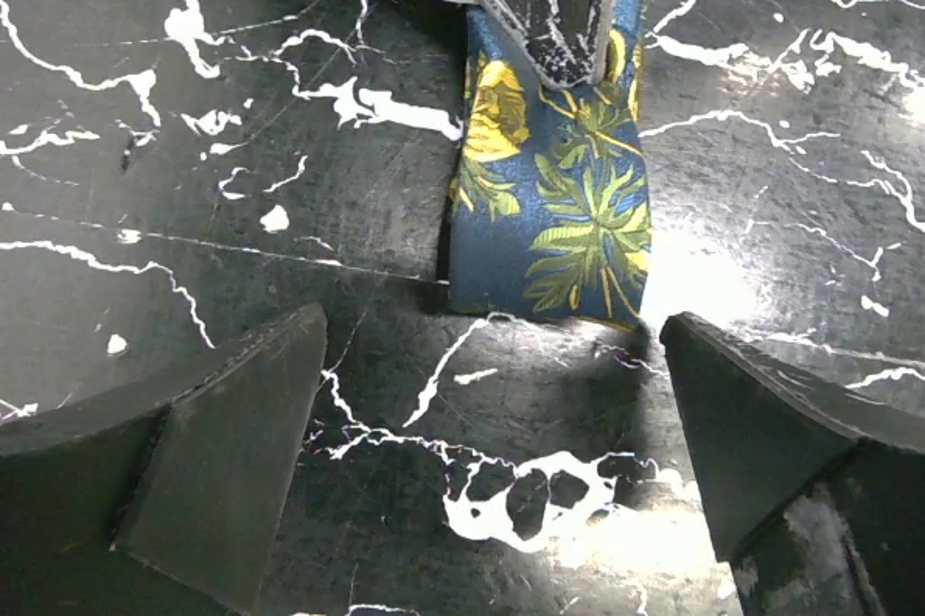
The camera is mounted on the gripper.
distance from fingertips to the fabric located at (551, 196) ... 0.040 m.
